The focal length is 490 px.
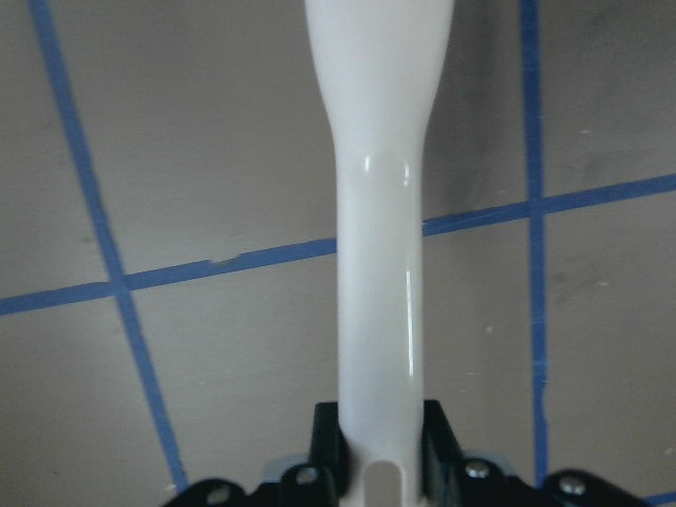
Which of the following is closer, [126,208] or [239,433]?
[126,208]

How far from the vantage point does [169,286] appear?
0.28m

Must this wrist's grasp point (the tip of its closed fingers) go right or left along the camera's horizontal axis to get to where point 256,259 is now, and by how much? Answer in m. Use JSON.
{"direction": "left", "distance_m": 0.060}

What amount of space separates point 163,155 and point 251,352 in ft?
0.41

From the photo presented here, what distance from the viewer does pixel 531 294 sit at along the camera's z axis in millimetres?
301

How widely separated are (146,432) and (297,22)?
262 millimetres

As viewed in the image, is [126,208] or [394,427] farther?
[126,208]

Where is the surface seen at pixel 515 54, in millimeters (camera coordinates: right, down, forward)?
(93, -106, 258)

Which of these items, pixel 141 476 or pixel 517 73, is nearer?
pixel 517 73

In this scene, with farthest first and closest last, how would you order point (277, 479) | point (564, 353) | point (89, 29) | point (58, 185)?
point (564, 353) > point (58, 185) > point (89, 29) > point (277, 479)

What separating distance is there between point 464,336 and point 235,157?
0.17 metres

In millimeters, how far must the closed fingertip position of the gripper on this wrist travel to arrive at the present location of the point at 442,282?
149

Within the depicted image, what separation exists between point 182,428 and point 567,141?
0.955 feet

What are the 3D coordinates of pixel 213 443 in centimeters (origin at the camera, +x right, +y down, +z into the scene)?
(-8.2, 12.3, 32.1)

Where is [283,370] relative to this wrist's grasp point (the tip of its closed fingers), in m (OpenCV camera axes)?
(-0.047, 0.014, 0.147)

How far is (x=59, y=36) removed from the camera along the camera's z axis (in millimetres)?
241

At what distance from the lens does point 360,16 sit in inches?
4.82

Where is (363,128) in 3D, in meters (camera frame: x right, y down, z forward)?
(0.006, -0.033, 0.127)

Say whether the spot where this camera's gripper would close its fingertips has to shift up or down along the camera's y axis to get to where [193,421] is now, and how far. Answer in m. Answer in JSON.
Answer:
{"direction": "down", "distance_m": 0.049}

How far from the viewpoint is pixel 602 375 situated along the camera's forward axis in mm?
322

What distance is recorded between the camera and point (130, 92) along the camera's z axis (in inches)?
9.90

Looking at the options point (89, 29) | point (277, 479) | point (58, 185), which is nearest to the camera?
point (277, 479)

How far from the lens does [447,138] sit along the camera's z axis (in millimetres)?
269

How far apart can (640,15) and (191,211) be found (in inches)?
10.28

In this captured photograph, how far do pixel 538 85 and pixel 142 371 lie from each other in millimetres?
283

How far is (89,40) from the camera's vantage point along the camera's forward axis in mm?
242

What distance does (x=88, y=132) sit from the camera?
25.6 centimetres
